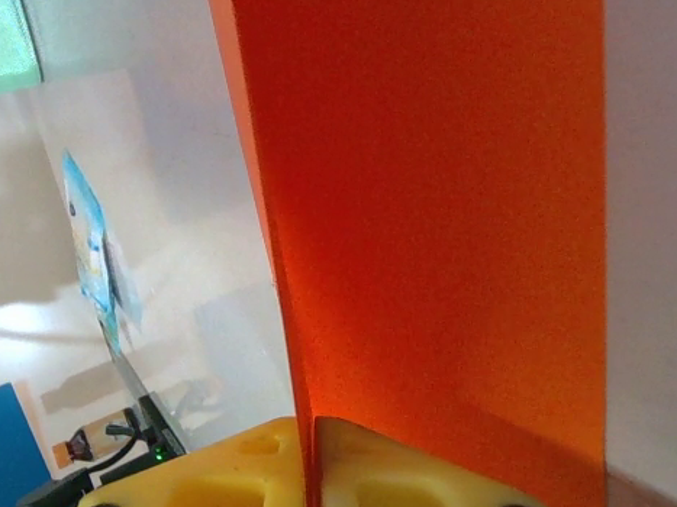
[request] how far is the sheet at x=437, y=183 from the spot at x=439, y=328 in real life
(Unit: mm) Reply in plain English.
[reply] Best guess: 27 millimeters.
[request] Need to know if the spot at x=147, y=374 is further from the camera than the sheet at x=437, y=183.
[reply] yes
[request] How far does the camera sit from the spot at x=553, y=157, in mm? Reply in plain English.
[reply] Close to 74 millimeters.
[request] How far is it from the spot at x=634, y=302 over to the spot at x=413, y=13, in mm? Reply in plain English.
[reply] That's roughly 49 millimeters.
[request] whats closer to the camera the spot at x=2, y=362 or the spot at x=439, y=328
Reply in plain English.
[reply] The spot at x=439, y=328 is closer.
